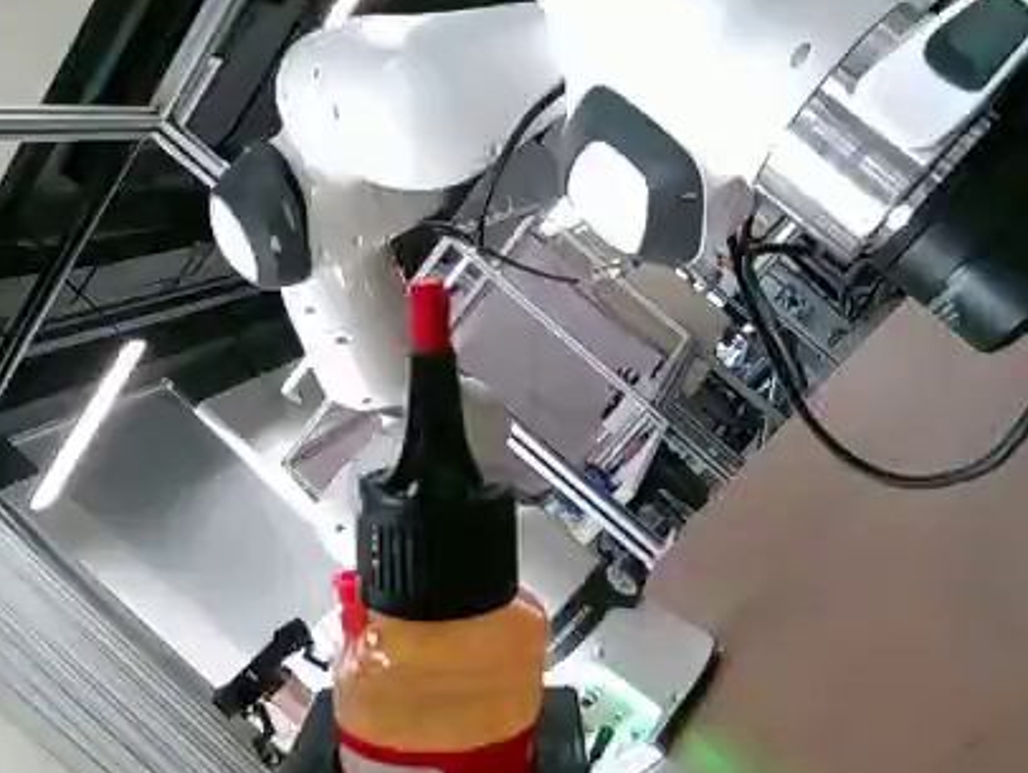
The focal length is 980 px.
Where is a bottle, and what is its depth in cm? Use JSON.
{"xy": [439, 675], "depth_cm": 12.2}
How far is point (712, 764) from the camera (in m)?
0.77
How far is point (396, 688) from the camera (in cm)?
12.2
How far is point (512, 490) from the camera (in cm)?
13.2
